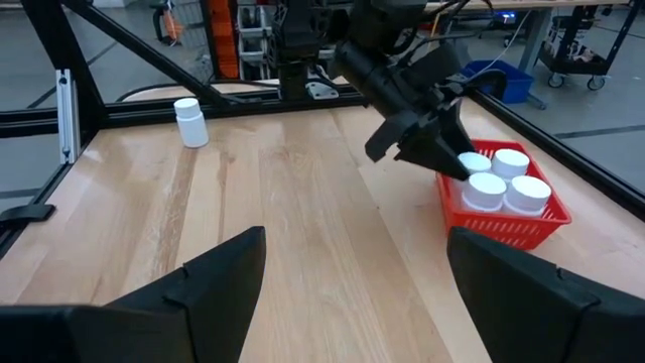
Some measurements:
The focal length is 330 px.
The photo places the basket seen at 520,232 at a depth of 33.1 cm.
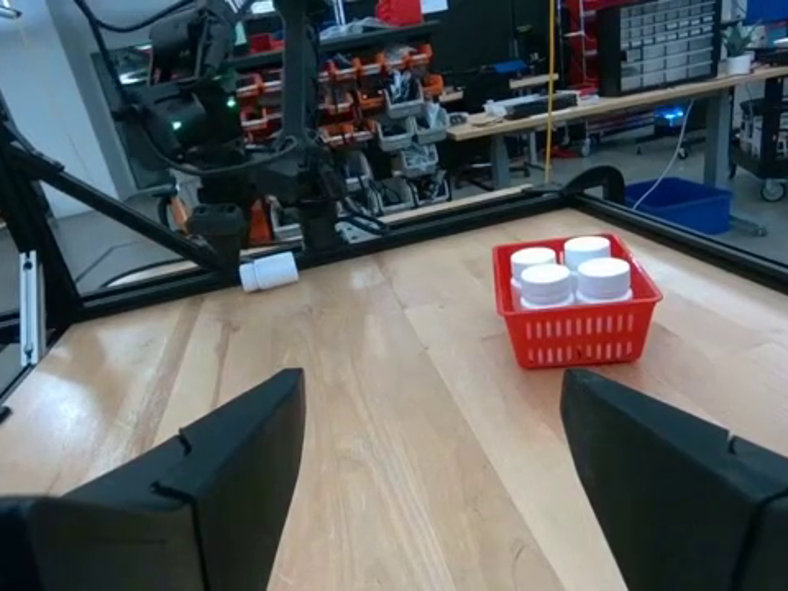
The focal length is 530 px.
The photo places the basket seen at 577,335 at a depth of 39.3 cm.
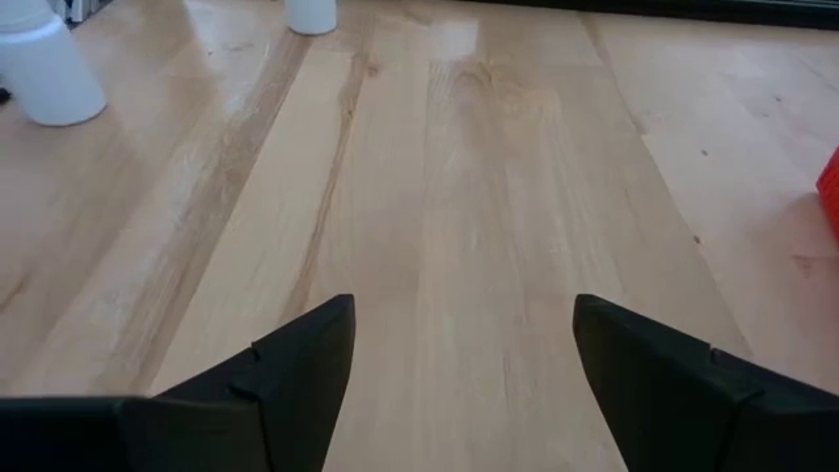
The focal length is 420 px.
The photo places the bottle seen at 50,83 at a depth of 23.0 cm.
